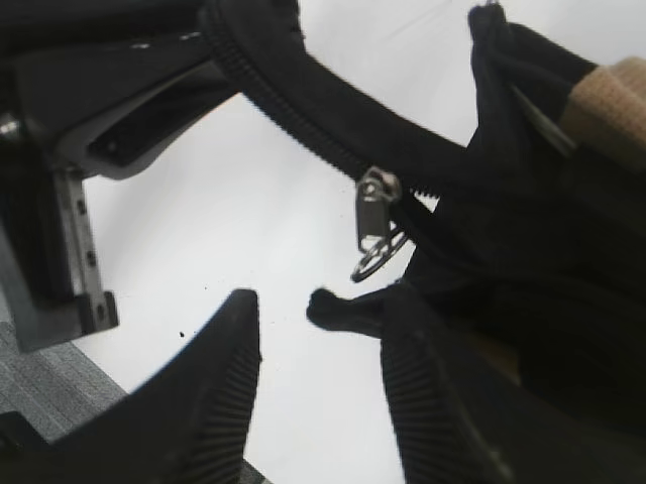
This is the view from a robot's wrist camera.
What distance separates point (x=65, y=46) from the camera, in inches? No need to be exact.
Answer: It's roughly 6 in from the lens.
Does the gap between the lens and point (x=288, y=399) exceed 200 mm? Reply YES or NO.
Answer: YES
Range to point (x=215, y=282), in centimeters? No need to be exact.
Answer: 39 cm.
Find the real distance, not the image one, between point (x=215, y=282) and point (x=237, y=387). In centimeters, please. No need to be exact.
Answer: About 30 cm apart.
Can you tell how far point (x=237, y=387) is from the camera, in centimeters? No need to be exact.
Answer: 10 cm, roughly.
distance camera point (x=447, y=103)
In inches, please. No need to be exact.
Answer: The depth is 13 in.
